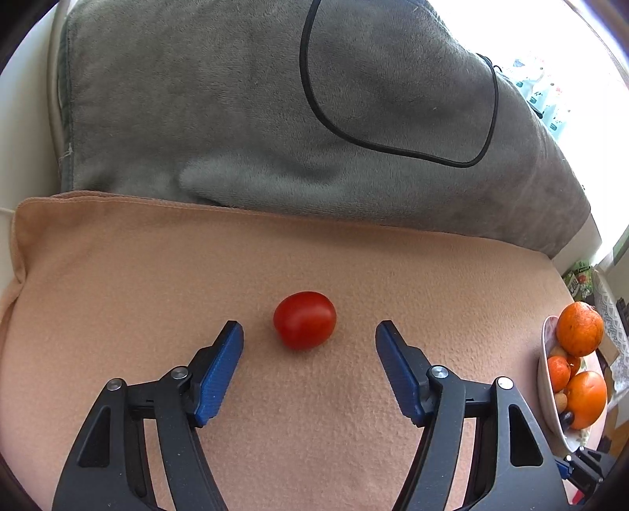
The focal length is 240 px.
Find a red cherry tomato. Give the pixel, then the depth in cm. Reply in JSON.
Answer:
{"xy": [305, 320], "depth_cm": 11.7}

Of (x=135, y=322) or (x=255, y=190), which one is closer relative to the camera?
(x=135, y=322)

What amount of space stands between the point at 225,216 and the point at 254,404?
0.415 feet

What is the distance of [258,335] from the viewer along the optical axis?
0.127 meters

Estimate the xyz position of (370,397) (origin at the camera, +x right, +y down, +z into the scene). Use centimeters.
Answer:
(3.4, 7.6, 11.7)

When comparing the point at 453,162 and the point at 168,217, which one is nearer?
the point at 453,162

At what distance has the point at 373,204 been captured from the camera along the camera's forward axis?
0.558 feet

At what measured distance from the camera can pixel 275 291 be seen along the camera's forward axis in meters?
0.148

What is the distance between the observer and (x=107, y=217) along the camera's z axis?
0.126m

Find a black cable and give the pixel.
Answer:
(392, 151)

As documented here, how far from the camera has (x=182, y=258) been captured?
0.467ft

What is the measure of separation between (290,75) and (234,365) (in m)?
0.155

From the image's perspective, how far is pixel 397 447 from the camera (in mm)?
99

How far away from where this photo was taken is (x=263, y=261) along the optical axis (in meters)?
0.160

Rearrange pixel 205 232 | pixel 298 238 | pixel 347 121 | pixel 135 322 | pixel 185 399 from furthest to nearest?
pixel 298 238, pixel 205 232, pixel 347 121, pixel 135 322, pixel 185 399

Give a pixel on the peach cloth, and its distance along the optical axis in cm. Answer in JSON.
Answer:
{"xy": [157, 275], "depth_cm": 12.9}

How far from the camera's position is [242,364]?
11.3cm

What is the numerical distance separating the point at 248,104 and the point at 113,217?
12.2 centimetres

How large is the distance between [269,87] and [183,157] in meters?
0.081

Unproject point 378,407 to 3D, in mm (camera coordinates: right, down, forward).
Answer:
(38, 82, 114)
